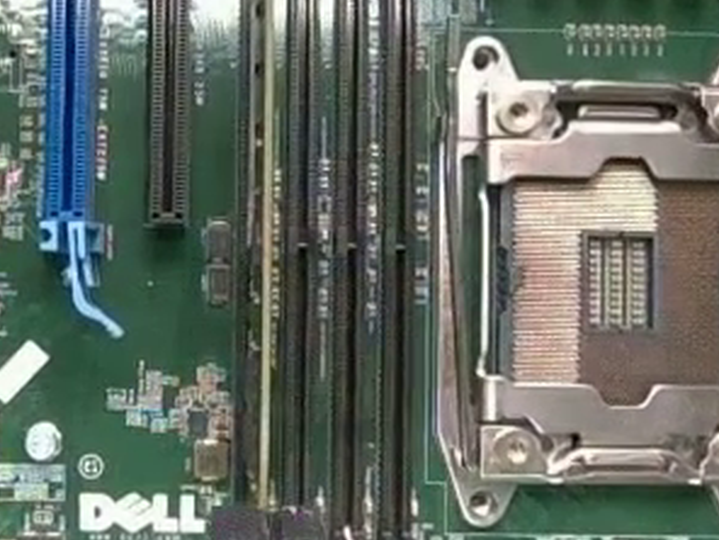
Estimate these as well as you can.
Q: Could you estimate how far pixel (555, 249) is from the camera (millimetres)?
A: Estimated at 210 mm.
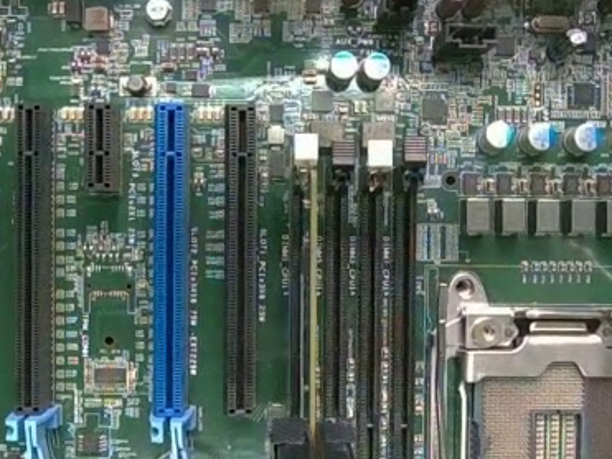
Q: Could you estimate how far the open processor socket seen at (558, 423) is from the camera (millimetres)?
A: Estimated at 197 mm.
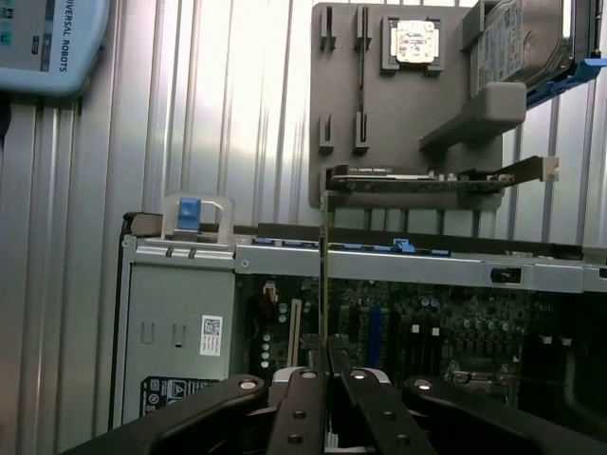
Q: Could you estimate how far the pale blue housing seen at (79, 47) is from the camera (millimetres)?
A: Estimated at 357 mm.
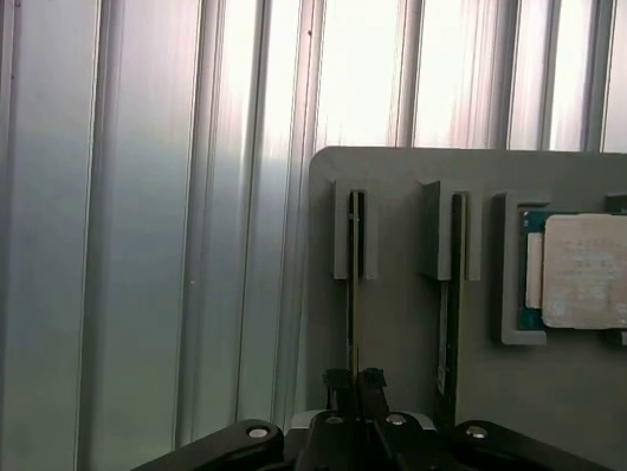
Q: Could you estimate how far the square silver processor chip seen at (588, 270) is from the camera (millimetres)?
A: Estimated at 171 mm.
